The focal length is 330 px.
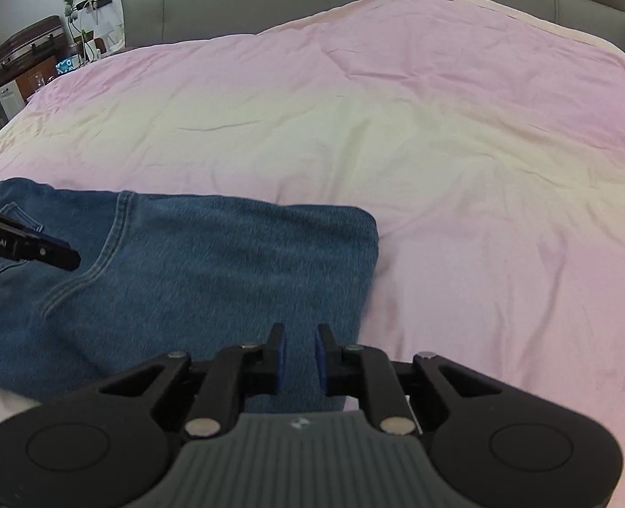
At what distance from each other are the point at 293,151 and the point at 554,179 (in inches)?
13.05

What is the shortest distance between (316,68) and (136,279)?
1.550 ft

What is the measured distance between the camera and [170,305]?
254 millimetres

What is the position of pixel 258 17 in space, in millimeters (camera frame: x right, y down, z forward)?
(-157, -716, 809)

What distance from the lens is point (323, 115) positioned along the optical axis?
0.42 m

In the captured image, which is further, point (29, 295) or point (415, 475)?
point (29, 295)

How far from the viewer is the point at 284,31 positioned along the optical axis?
0.67 metres

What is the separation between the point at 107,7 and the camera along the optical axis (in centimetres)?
108.9

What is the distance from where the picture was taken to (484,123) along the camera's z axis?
0.39 meters

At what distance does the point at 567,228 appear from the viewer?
0.906 feet

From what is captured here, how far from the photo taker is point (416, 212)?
302mm

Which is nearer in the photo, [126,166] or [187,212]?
[187,212]

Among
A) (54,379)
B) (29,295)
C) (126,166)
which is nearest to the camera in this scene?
(54,379)

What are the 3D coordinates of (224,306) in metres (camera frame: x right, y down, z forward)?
(-0.068, 0.041, 0.251)

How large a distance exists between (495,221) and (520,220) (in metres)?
0.03

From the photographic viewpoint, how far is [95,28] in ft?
3.84

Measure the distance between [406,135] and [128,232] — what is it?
34.0 cm

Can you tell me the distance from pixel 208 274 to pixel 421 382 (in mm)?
221

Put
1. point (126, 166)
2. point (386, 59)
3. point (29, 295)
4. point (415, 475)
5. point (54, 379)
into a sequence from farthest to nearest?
point (386, 59) > point (126, 166) > point (29, 295) > point (54, 379) > point (415, 475)

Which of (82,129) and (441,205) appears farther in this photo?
(82,129)

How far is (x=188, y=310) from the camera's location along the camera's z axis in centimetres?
25.1

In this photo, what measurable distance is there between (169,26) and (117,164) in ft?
2.89

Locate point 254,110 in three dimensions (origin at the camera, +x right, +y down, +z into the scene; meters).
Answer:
(-0.084, -0.212, 0.452)
